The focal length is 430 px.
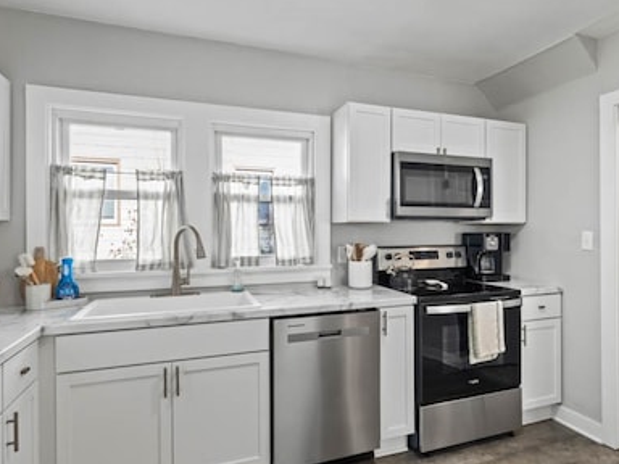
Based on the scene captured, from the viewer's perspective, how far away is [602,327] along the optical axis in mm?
2523

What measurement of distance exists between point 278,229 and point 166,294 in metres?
0.79

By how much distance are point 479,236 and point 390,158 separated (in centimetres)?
103

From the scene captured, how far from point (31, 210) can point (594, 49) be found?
136 inches

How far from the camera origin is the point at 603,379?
8.24 ft

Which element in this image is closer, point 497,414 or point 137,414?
point 137,414

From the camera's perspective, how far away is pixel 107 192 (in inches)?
103

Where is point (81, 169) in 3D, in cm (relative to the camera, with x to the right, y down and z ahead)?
(-129, -36, 257)

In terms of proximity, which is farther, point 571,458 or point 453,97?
point 453,97

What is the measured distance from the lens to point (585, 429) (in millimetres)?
2659

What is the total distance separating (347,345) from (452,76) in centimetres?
226

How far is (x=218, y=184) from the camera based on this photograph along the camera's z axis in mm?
2776

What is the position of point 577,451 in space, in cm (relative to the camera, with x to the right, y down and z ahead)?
(163, 133, 247)

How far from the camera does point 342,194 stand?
2.85m

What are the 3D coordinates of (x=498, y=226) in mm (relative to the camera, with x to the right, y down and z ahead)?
(1577, -47, 3424)

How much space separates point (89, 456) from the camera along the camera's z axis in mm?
1982

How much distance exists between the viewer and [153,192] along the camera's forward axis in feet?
8.76

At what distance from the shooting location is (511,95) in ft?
10.6

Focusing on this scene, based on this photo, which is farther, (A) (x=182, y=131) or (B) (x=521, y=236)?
(B) (x=521, y=236)

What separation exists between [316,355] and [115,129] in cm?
177

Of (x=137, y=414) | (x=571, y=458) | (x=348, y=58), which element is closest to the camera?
(x=137, y=414)

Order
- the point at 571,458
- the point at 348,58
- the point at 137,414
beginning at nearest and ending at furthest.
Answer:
the point at 137,414 → the point at 571,458 → the point at 348,58

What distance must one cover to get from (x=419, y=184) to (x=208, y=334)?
1684 mm
